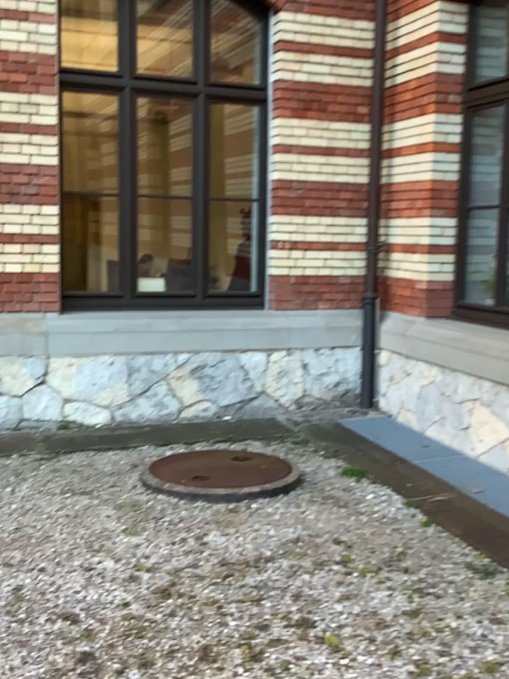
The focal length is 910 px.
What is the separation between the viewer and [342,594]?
383cm

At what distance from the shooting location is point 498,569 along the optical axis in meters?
4.14

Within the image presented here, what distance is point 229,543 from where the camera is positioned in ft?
14.5

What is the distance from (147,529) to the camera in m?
4.60
